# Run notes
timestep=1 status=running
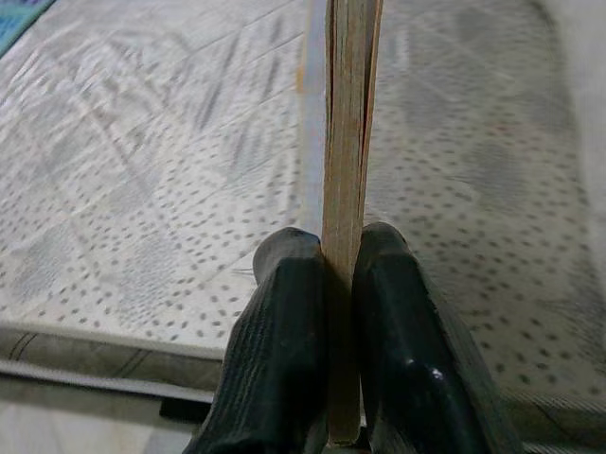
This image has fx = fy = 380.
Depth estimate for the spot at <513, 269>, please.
15.1 inches
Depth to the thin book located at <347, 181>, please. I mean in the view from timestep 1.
3.0 inches
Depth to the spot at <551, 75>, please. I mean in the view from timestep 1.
20.6 inches
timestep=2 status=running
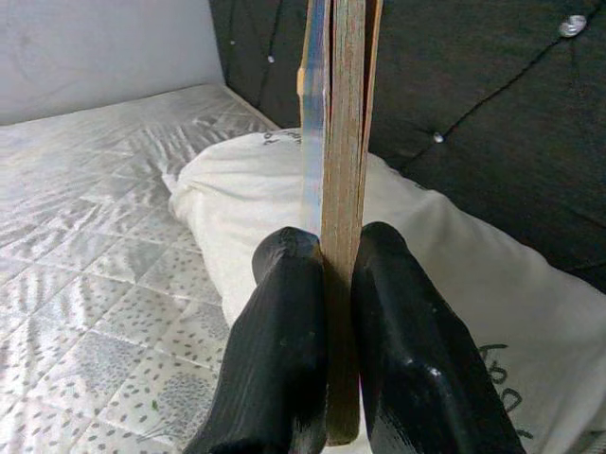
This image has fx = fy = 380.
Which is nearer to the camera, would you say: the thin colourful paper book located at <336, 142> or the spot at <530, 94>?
the thin colourful paper book located at <336, 142>
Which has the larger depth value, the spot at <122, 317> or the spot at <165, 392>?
the spot at <122, 317>
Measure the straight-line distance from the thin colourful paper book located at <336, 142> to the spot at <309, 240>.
0.9 inches
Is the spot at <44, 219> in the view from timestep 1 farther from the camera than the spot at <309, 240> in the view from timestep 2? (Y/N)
Y
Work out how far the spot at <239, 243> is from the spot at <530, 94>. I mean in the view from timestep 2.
14.5 inches
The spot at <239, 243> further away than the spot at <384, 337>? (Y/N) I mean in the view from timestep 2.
Y
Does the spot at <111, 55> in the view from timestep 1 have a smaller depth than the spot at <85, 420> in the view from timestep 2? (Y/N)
N
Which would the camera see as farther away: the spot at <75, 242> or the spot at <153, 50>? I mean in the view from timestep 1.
the spot at <153, 50>
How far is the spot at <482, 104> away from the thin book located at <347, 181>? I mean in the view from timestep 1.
20.1 inches
